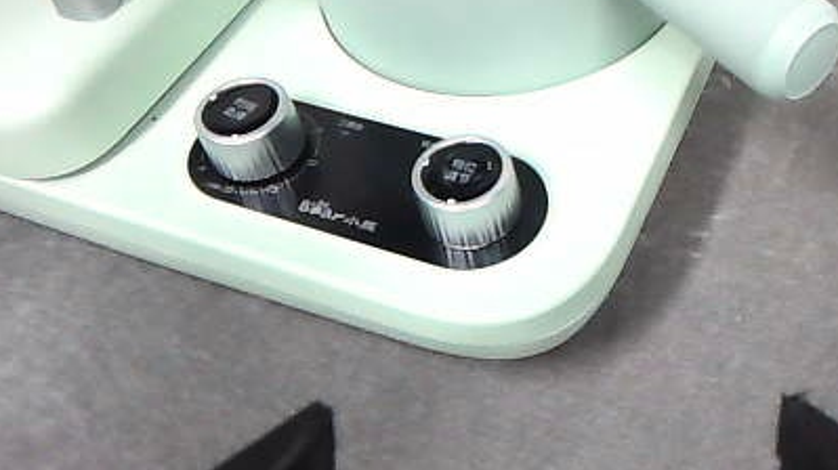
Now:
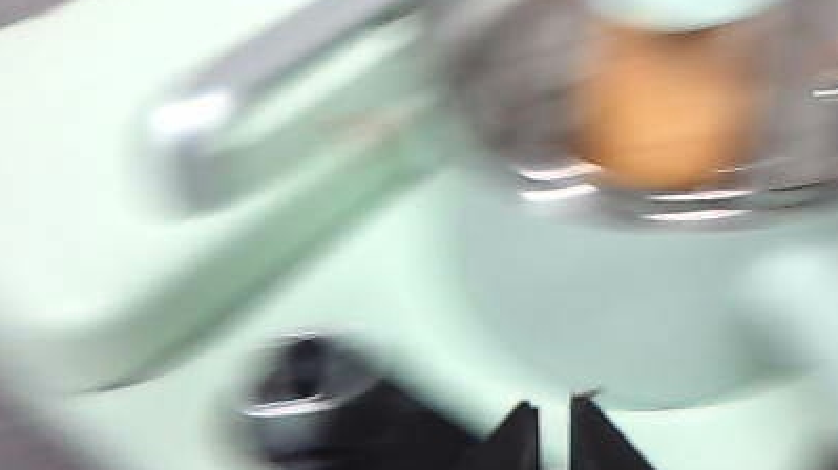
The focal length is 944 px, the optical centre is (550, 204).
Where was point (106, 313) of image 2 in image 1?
[54, 105]
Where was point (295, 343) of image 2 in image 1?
[225, 96]
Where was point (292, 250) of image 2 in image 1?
[206, 39]
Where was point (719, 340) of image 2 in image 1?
[579, 10]
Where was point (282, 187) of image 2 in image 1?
out of view
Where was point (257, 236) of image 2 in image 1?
[169, 26]
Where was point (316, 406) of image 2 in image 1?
[256, 137]
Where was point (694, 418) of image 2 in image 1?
[578, 90]
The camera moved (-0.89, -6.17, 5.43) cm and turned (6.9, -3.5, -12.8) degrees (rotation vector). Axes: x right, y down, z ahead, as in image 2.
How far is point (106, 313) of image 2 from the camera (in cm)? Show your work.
Match in image 1: (54, 105)
Lens distortion: small
Without the rotation = (54, 105) rotated by (-6.9, 3.5, 12.8) degrees = (150, 123)
Disparity in y = 123 - 313 = -190 px
Pixels from centre = 123 - 204 = -81 px
Depth = (focal length × move down - pixels from centre × move ahead) / disparity = (944 × (-6.17) - (-81) × 5.43) / (-190) = (-5824.48 - (-439.83)) / (-190) = -5384.65 / (-190) = 28.3 cm
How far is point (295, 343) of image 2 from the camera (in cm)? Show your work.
Match in image 1: (225, 96)
Lens distortion: small
Without the rotation = (225, 96) rotated by (-6.9, 3.5, 12.8) degrees = (309, 149)
Disparity in y = 149 - 343 = -194 px
Pixels from centre = 149 - 204 = -55 px
Depth = (focal length × move down - pixels from centre × move ahead) / disparity = (944 × (-6.17) - (-55) × 5.43) / (-194) = (-5824.48 - (-298.65)) / (-194) = -5525.83 / (-194) = 28.5 cm
